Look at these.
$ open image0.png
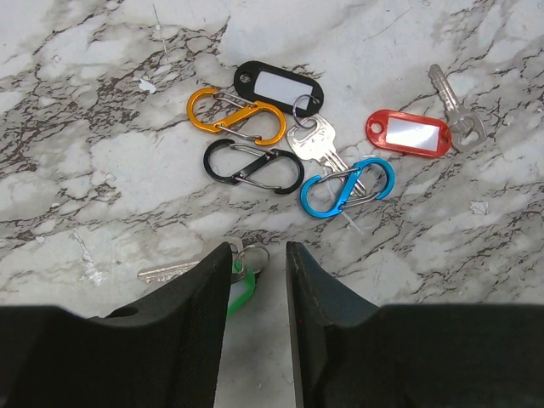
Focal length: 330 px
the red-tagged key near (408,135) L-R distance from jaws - right: 0.08 metres
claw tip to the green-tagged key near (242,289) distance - 0.03 metres
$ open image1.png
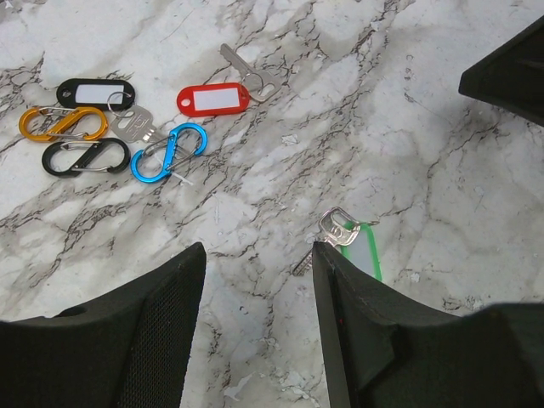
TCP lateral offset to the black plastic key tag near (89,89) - left: 0.11 metres
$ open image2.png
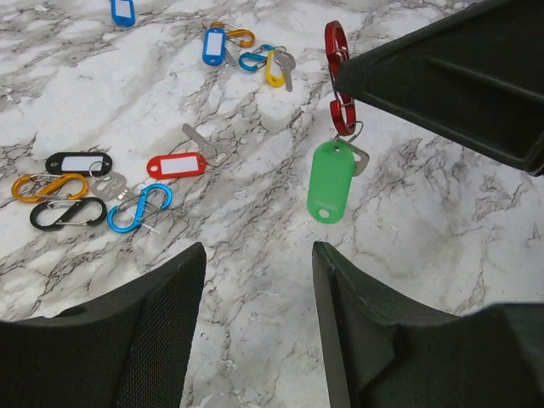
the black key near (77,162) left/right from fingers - left: 0.15 metres
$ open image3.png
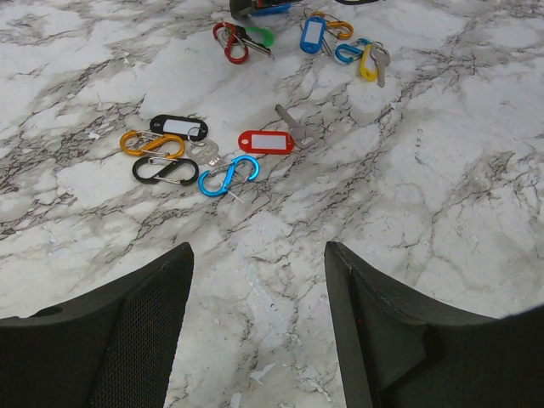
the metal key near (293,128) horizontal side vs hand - right
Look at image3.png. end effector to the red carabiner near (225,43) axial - 0.26 metres
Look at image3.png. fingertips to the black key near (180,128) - 0.17 metres
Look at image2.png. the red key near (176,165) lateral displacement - left: 0.07 metres
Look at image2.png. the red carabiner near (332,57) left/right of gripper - right
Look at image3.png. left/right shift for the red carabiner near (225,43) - left: 0.04 metres
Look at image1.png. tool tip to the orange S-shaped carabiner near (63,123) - 0.15 metres
